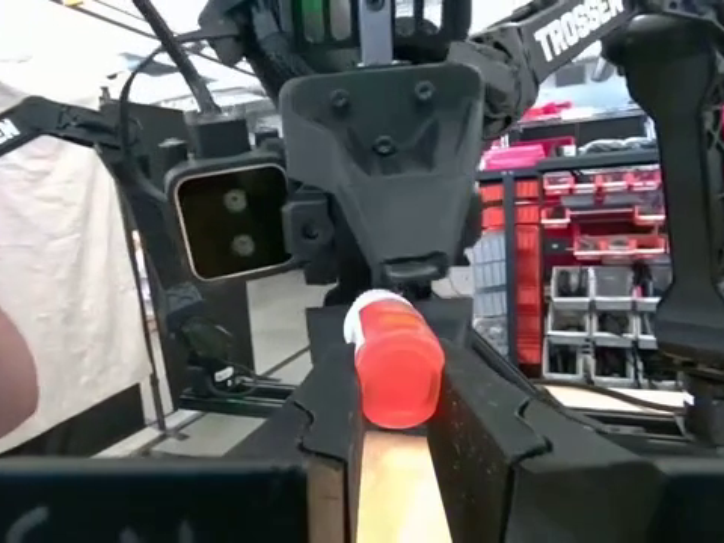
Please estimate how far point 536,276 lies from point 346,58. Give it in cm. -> 230.1
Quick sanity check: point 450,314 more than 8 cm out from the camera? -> Yes.
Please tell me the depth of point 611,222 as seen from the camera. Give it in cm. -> 199.4
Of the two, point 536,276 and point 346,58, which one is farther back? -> point 536,276
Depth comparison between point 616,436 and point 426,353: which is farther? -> point 616,436
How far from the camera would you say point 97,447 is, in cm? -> 219.7
